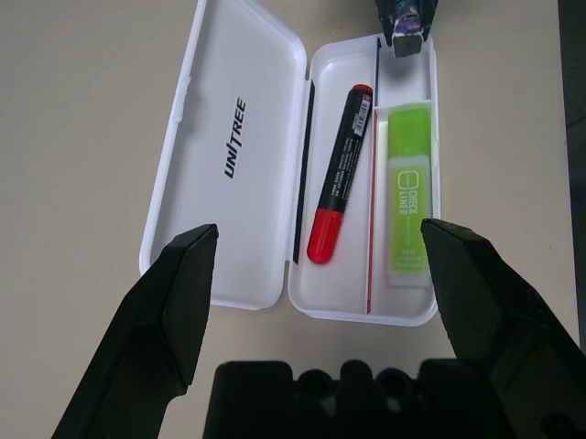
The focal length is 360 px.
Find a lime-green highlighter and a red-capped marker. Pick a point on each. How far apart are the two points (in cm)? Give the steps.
Lime-green highlighter: pixel (409, 121), depth ~ 22.9 cm
Red-capped marker: pixel (326, 228), depth ~ 22.3 cm
Gap in the image plane ~ 8.6 cm
Depth gap = 22.9 - 22.3 = 0.6 cm
Distance = sqrt(gap in the image plane**2 + depth gap**2) = sqrt(8.6**2 + 0.6**2) = 8.6 cm
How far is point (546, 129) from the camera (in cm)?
21.3
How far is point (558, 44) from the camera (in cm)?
22.7
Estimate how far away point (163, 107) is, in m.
0.33
